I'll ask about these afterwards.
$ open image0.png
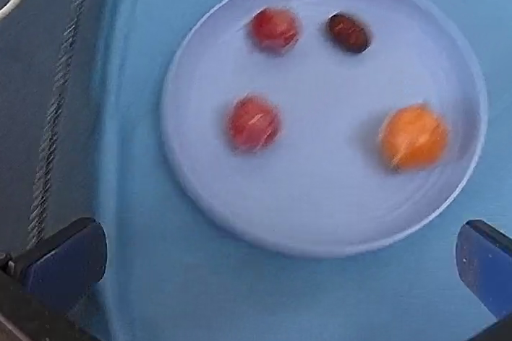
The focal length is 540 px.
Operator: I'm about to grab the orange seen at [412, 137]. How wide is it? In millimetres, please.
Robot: 43
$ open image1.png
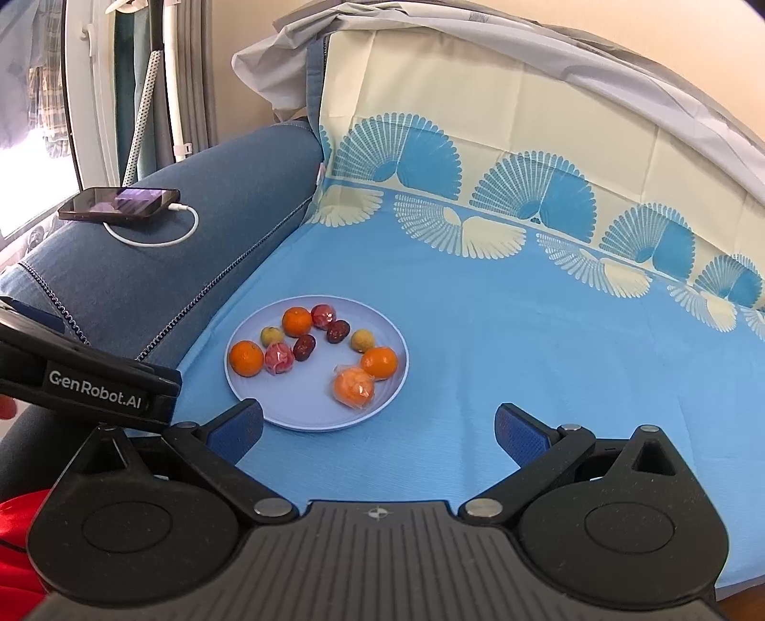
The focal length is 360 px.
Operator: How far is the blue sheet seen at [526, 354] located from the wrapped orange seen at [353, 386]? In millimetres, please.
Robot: 242
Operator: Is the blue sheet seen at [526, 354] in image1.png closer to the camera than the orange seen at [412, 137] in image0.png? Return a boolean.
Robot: false
